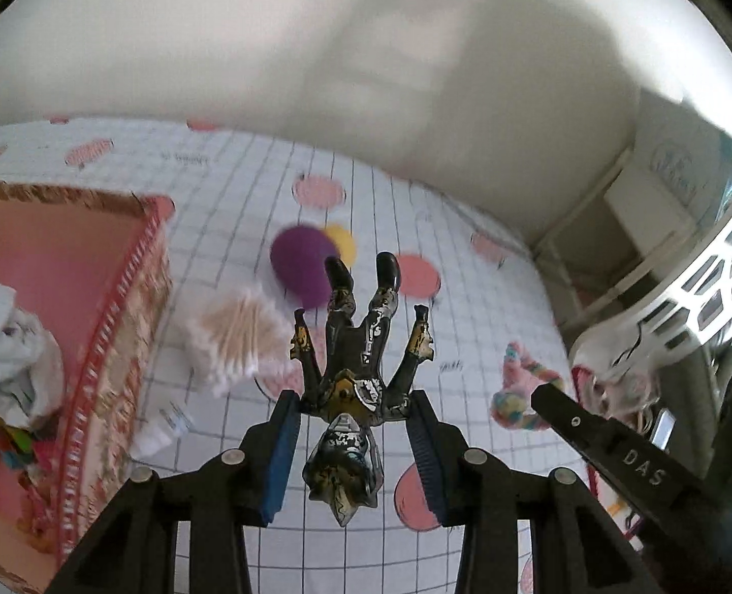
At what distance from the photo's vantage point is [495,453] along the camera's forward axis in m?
0.253

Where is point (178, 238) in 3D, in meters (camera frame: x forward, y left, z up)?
(0.245, 0.170, 0.056)

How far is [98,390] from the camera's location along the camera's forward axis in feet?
0.324

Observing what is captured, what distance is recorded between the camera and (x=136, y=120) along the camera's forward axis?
315mm

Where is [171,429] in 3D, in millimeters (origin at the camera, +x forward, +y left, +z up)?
(148, 116, -78)

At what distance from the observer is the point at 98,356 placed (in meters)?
0.101

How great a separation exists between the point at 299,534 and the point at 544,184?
1.953 feet

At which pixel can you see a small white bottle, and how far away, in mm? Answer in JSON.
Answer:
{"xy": [161, 429], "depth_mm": 145}

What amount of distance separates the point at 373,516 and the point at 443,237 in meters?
0.340

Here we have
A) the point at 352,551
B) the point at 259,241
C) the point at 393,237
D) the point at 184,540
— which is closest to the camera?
the point at 184,540

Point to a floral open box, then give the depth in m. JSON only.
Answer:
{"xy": [118, 336], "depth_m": 0.121}

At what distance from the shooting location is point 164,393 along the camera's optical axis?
17.4 centimetres

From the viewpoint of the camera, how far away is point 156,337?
192mm

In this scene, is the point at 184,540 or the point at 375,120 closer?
the point at 184,540

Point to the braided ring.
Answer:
(517, 391)

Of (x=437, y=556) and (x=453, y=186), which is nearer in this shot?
(x=437, y=556)

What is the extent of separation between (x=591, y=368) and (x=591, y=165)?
345 millimetres

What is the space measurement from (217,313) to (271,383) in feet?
0.208

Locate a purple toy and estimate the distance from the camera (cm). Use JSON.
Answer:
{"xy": [301, 267], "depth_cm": 23.0}

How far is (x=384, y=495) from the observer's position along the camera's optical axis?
0.643 ft

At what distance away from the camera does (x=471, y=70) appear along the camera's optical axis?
357mm
